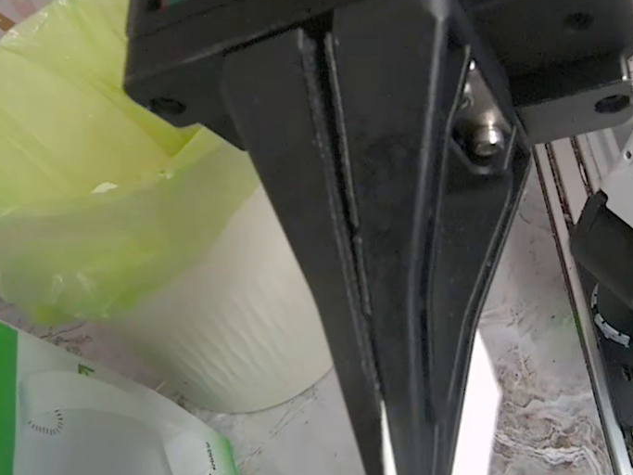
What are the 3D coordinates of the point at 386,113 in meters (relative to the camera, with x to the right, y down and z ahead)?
(0.012, -0.020, 0.104)

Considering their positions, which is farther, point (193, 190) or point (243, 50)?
point (193, 190)

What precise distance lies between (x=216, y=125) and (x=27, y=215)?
267 millimetres

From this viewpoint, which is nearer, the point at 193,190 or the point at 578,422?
the point at 193,190

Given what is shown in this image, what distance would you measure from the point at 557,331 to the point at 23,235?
0.44 meters

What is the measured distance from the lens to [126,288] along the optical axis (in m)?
0.41

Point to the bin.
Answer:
(57, 193)

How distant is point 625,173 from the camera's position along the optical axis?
16.67 inches

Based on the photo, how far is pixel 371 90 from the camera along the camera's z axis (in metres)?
0.10

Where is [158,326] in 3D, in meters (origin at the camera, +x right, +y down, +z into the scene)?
(-0.107, 0.056, 0.460)

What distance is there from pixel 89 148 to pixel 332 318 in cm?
52.1

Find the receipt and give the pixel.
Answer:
(465,434)

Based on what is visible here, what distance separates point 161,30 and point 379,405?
3.24 inches

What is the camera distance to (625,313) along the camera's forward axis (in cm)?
50.1

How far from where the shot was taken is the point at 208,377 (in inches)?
20.97

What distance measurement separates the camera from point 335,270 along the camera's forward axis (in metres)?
0.11

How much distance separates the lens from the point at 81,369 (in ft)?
1.42

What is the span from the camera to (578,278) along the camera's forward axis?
58.2 centimetres

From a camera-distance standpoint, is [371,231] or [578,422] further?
[578,422]
